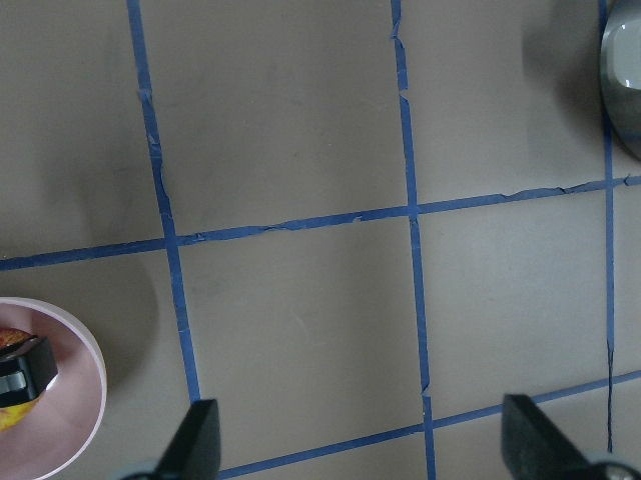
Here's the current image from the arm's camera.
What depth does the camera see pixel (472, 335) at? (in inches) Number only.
19.8

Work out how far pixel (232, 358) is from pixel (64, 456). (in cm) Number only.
15.4

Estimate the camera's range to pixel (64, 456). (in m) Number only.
0.365

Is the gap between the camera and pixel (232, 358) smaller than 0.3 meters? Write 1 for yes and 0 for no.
0

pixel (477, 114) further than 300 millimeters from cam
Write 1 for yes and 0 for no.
1

